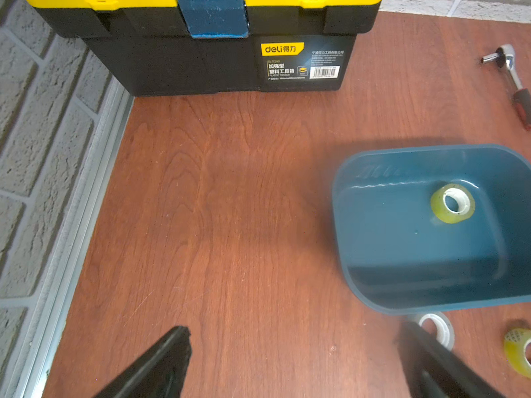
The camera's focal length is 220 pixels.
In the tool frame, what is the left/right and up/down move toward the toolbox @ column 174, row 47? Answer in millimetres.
left: 152 millimetres, up: 126 millimetres
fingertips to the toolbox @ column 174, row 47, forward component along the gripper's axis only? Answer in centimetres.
26.6 centimetres
